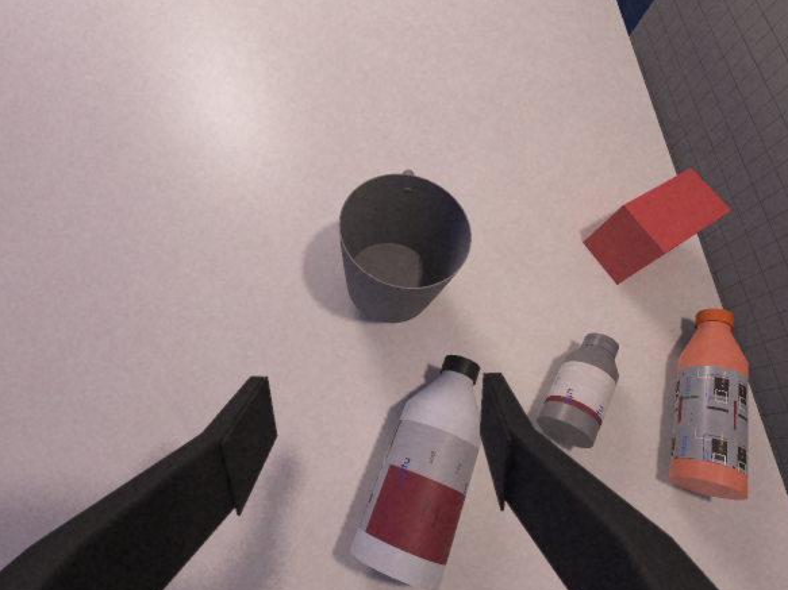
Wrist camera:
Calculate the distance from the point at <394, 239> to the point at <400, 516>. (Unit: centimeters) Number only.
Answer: 23.9
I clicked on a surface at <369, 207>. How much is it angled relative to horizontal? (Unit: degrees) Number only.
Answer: 85
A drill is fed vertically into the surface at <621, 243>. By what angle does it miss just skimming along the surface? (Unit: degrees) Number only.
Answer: 0
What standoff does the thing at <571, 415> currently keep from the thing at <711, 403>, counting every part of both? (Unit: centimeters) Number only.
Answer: 6.5
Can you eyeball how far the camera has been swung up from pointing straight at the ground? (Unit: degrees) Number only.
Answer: 26
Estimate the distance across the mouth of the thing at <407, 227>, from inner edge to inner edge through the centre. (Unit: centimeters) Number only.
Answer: 9.6
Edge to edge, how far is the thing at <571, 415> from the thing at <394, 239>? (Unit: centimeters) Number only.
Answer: 12.6
